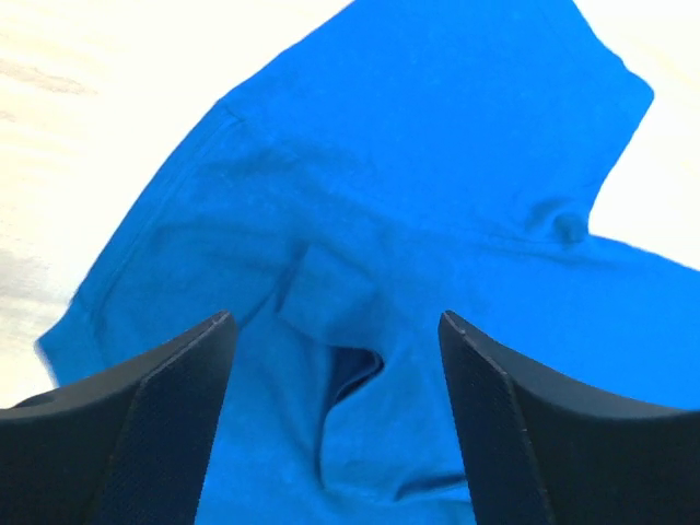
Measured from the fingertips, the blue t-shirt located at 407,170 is 11.6 centimeters away.
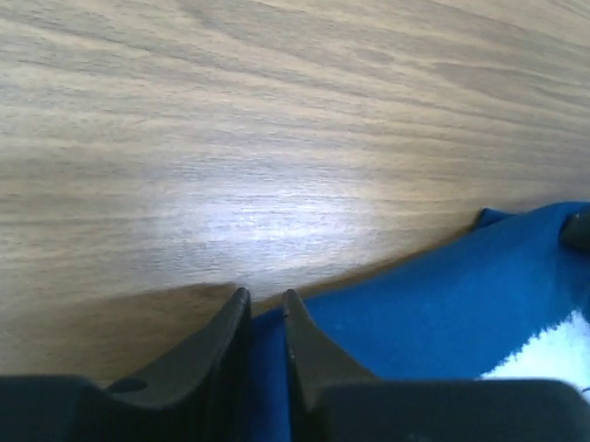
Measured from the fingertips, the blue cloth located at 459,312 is 8.0 centimeters away.
